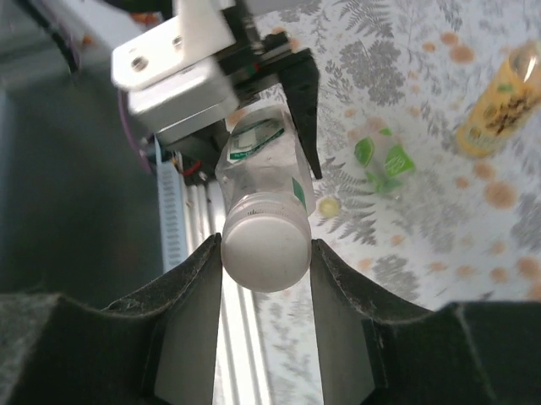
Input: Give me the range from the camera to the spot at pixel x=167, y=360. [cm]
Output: 6.3 centimeters
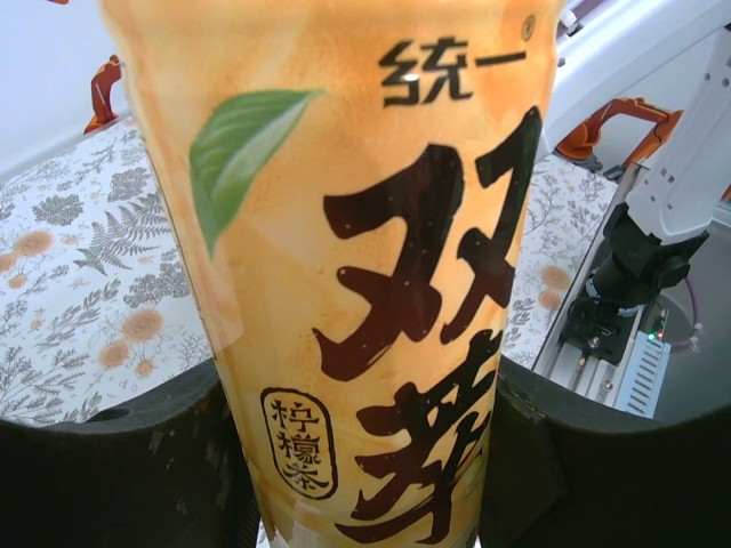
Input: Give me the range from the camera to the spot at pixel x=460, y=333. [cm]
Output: 6.3 centimeters
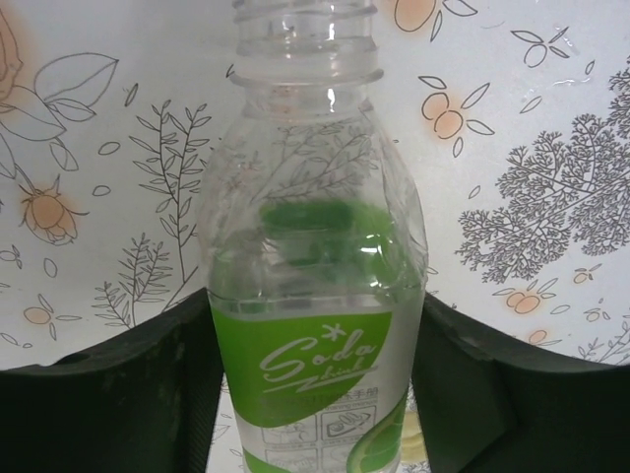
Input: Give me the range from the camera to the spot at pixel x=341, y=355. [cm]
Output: 9.0 centimeters
